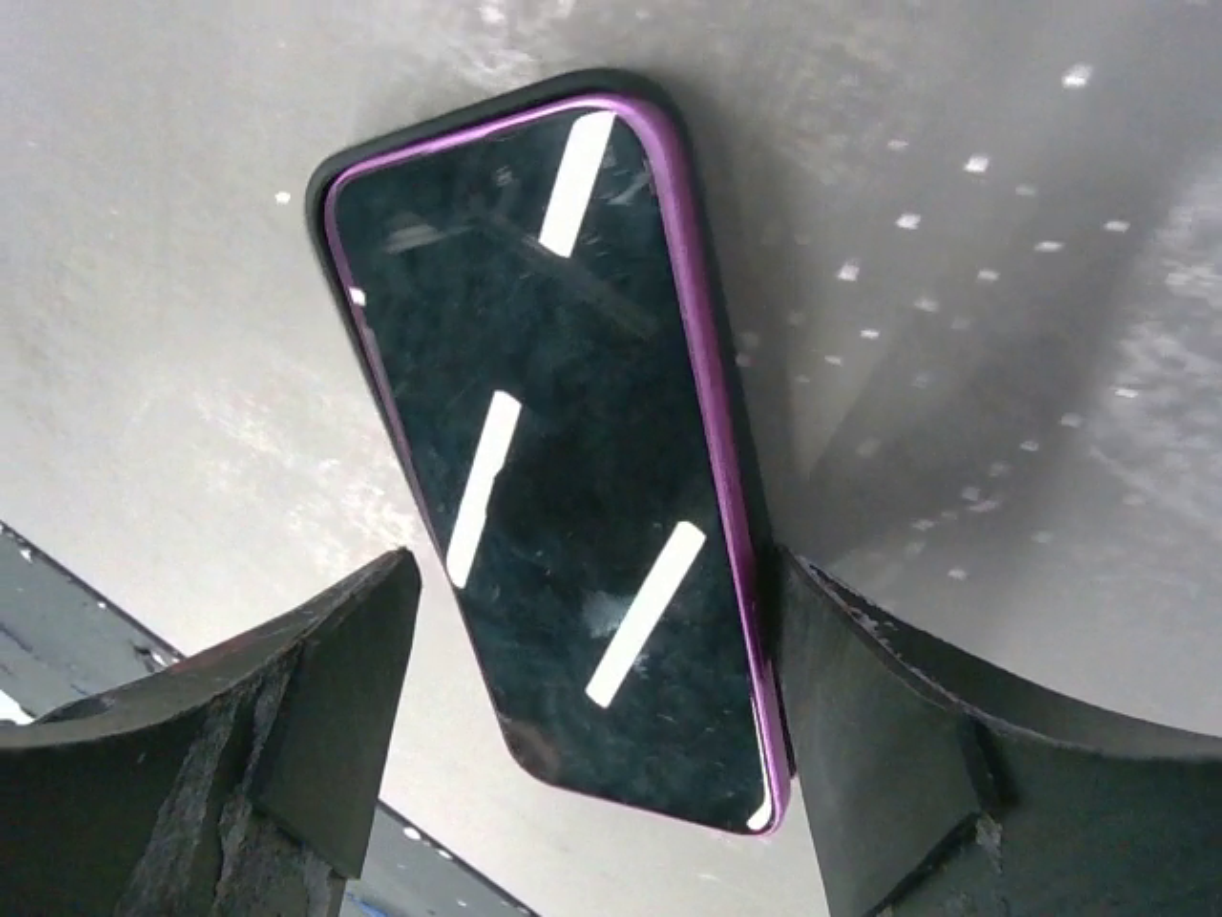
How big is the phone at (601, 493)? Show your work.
Actual size ≈ 15.6 cm
Opposite edges: (473, 108), (712, 826)
Size in pixels = sqrt((712 - 473)^2 + (826 - 108)^2) = 757 px
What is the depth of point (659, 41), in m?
0.12
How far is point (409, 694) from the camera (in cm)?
22.8
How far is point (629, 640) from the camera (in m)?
0.16
